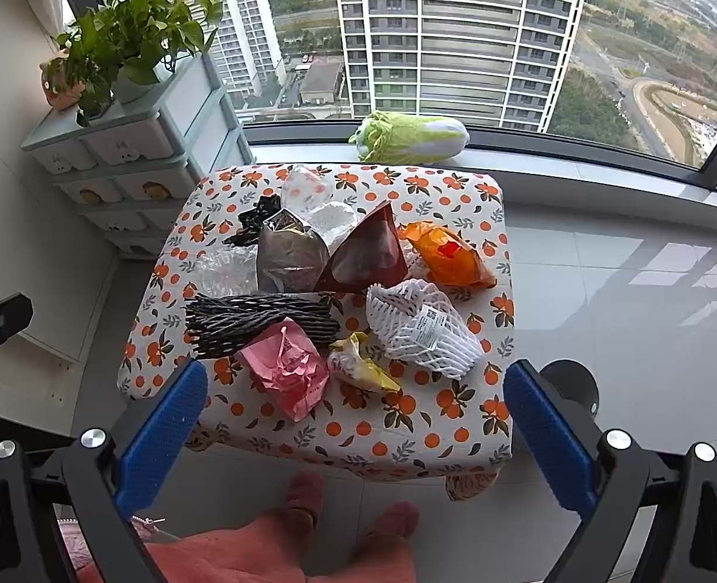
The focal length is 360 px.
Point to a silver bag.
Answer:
[291,252]

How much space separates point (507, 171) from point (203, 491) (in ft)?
5.202

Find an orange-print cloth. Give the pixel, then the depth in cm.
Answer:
(414, 431), 47.0 cm

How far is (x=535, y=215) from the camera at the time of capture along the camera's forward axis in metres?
1.376

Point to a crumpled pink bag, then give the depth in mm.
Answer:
[285, 366], 464 mm

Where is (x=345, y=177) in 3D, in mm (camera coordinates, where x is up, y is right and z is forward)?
(222, -25, 685)

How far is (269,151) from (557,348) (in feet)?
4.346

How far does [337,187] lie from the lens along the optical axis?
0.670 metres

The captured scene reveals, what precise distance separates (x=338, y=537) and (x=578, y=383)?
32.77 inches

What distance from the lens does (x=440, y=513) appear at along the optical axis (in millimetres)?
929

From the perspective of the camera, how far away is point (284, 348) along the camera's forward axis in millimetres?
469

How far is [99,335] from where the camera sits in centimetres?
126.0

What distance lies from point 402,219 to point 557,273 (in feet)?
3.057

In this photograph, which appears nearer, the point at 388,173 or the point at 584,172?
the point at 388,173

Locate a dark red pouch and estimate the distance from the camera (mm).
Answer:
(367, 254), 505 mm

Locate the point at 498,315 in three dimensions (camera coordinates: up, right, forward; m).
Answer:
(-0.039, 0.216, 0.534)

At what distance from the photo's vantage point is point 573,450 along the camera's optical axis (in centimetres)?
7.7

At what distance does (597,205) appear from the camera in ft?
4.302

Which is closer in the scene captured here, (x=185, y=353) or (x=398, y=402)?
(x=398, y=402)

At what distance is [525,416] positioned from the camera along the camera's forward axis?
0.106m

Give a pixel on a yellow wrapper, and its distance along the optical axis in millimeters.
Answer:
(358, 366), 458 millimeters

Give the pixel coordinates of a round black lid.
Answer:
[570, 384]

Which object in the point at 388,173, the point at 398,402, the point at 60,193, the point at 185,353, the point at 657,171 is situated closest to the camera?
the point at 398,402
